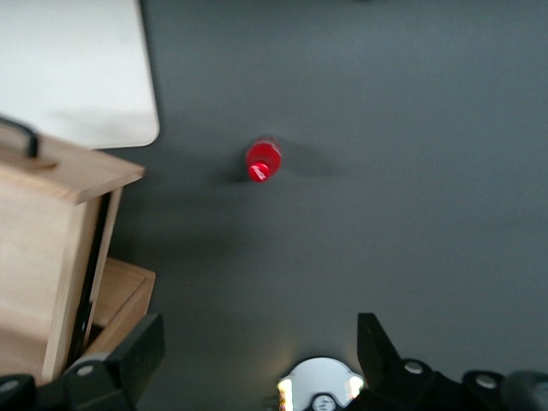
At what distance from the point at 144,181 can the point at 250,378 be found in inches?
20.50

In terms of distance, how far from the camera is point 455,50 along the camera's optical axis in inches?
21.56

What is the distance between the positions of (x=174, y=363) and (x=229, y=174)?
0.480 metres

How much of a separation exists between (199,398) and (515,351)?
0.755m

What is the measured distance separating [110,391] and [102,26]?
2.039 ft

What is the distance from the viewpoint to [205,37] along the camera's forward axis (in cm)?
54.5

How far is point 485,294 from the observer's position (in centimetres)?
70.2

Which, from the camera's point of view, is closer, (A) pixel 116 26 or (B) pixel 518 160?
(A) pixel 116 26

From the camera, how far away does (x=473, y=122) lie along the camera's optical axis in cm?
58.6

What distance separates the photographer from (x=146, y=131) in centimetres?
59.5

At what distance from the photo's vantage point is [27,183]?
0.300m

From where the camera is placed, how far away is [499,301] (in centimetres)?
70.7

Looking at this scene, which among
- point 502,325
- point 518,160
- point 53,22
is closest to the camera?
point 53,22

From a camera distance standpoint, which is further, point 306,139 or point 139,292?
point 139,292

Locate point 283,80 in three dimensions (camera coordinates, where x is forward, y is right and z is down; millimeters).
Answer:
(566, 10, -215)

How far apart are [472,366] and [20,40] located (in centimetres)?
112.1

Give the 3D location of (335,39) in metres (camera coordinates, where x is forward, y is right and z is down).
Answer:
(0.544, 0.095, -0.276)

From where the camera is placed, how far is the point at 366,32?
0.540 meters

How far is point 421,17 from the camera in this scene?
0.532 m

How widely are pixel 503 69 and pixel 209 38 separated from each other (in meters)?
0.501

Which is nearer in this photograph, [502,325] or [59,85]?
[59,85]

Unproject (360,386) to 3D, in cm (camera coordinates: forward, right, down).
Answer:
(74.3, 18.8, 41.0)

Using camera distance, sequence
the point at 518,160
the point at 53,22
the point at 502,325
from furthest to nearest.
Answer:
1. the point at 502,325
2. the point at 518,160
3. the point at 53,22
